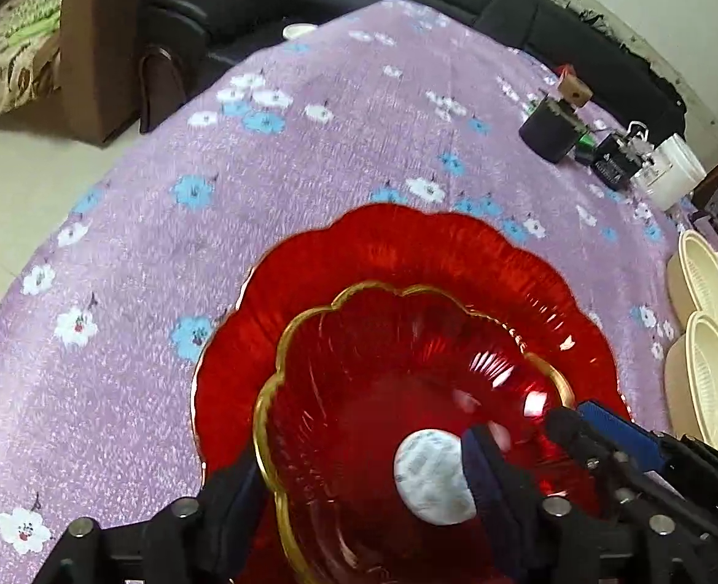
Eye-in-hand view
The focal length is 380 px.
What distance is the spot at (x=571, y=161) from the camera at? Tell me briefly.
It's roughly 37.7 centimeters from the lens.
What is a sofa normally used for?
Sitting or lounging
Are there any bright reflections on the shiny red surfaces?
Yes, bright glints of light reflect off the shiny red surfaces.
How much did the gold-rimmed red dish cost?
Can't tell from the photo
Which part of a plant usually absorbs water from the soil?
The roots
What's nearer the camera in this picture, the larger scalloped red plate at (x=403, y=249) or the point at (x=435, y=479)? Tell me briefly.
The point at (x=435, y=479), I think.
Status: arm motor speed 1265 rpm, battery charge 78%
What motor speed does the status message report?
The reported arm motor speed is 1265 rpm.
